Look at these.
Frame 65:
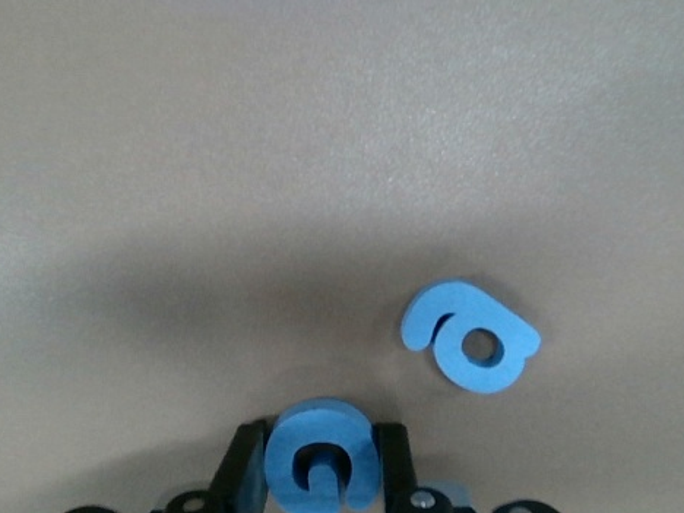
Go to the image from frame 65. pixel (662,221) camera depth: 5.7 inches.
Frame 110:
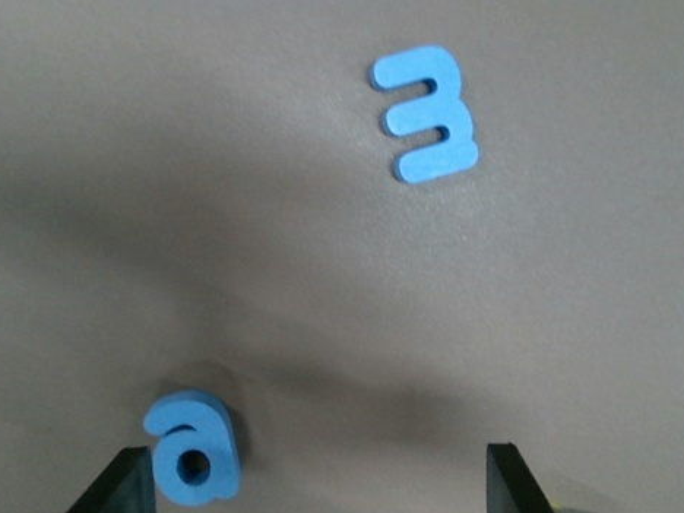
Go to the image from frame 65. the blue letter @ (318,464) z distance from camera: 5.8 inches.
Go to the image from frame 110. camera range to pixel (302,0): 6.1 inches.
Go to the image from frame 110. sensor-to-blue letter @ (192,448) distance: 6.5 inches.
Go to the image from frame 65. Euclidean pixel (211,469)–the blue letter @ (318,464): 1.3 inches.
